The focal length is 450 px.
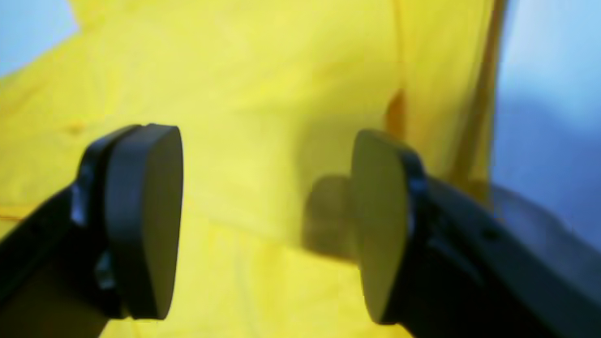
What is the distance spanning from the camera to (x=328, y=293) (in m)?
0.212

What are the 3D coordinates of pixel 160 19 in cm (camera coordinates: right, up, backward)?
(-7.9, 8.4, -25.0)

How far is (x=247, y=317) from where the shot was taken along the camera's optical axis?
0.766ft

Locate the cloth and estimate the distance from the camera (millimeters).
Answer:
(246,70), 222 millimeters

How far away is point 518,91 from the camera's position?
169mm

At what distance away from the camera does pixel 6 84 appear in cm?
34.5

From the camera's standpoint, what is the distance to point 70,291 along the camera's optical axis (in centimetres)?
7.6

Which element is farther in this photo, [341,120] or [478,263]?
[341,120]

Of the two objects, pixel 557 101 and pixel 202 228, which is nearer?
pixel 557 101

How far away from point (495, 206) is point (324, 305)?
8.9 centimetres

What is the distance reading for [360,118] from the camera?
19.7 centimetres

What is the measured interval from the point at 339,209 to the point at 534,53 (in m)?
0.096

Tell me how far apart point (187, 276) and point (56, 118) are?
161mm

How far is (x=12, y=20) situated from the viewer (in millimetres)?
353

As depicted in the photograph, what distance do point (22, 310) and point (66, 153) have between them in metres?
0.279

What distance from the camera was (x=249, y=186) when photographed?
0.743 feet

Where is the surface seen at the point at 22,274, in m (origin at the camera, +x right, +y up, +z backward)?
(-0.043, -0.016, -0.065)
